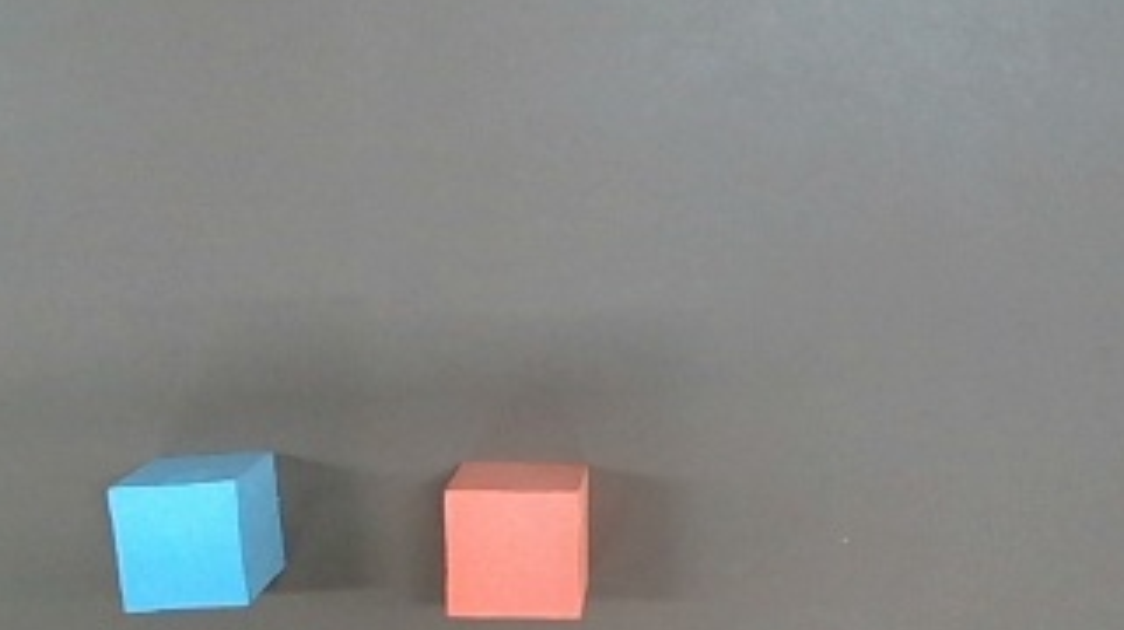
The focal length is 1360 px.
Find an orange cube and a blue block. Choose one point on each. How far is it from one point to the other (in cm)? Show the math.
Orange cube: at (512, 516), depth ≈ 61.4 cm
Blue block: at (194, 516), depth ≈ 61.1 cm
Gap in the image plane ≈ 14.4 cm
Depth gap = 61.4 - 61.1 = 0.3 cm
Total distance = √(gap in the image plane² + depth gap²) = √(14.4² + 0.3²) = 14.4 cm
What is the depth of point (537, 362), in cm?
66.3
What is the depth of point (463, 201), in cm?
65.2
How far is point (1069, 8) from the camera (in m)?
0.636
